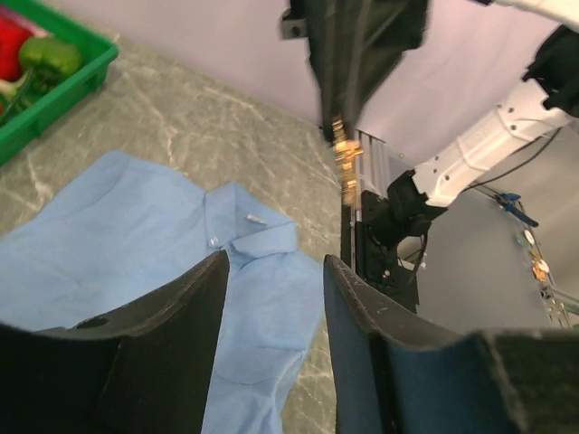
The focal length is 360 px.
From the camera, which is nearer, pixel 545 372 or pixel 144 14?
pixel 545 372

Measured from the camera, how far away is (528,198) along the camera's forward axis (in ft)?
3.42

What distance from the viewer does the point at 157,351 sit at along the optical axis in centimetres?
7.4

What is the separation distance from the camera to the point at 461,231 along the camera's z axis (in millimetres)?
796

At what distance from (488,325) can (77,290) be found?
67.9 cm

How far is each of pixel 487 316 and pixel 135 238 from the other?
641mm

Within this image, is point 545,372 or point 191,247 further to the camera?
point 191,247

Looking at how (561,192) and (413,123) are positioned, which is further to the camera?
(561,192)

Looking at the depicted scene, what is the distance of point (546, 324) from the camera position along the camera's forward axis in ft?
2.46

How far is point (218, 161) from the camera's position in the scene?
1.928ft

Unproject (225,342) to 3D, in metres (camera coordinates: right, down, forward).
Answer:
(-0.069, 0.136, 0.391)

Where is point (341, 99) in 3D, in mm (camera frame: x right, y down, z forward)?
(21, -47, 138)

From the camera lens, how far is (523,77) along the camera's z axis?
0.42 m

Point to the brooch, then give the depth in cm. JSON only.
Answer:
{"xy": [346, 162], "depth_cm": 14.5}

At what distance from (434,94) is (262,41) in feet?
1.22

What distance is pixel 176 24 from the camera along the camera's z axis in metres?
0.67

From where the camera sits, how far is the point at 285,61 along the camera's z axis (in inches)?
27.99
